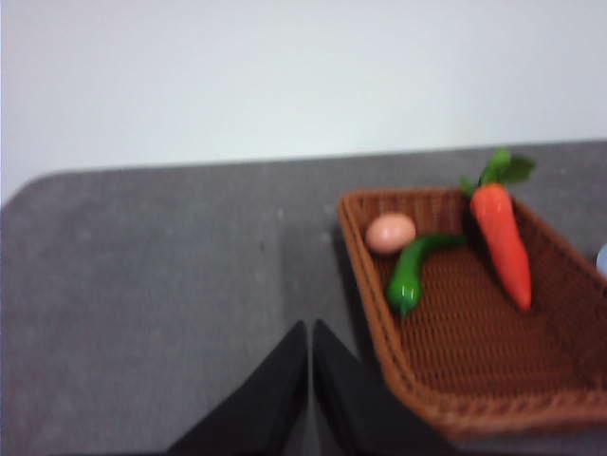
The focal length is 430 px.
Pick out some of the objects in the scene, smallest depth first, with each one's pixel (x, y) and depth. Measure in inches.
brown wicker tray: [467, 361], 13.4 in
green chili pepper: [404, 289], 14.7 in
red carrot: [490, 202], 17.8 in
pink egg: [389, 233], 17.8 in

